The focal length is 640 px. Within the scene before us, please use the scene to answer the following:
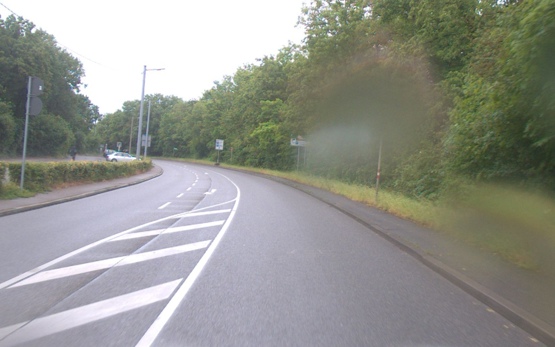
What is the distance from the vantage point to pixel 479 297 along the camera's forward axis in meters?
7.32

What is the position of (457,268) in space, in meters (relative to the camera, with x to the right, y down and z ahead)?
(2.51, 1.26, 8.81)

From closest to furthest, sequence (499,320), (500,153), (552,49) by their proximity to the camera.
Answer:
1. (499,320)
2. (552,49)
3. (500,153)

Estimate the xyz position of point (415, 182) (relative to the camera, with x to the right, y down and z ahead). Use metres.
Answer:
(4.86, 0.31, 22.33)

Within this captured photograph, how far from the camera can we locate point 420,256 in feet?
34.1

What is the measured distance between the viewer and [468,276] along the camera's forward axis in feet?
26.2

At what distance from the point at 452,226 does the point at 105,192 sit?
1732 cm

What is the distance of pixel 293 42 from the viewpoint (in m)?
79.6

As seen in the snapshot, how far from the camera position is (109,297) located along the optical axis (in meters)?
7.18

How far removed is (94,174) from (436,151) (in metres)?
17.9

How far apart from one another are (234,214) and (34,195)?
23.5 ft

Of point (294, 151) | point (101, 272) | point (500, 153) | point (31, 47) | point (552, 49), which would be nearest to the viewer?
point (101, 272)

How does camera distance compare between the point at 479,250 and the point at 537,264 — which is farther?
the point at 479,250

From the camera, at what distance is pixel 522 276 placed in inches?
327

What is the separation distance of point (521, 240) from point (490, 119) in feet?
14.0

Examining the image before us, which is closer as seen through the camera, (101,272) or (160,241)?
(101,272)

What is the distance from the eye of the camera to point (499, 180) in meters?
17.4

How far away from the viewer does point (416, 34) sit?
31.0 meters

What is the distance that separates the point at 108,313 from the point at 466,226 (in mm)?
8160

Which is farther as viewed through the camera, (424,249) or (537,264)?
(424,249)

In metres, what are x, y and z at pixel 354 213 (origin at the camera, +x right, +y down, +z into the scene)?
(2.18, 1.09, 18.11)

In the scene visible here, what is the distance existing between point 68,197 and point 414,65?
14.8 m

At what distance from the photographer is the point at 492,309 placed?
667 cm
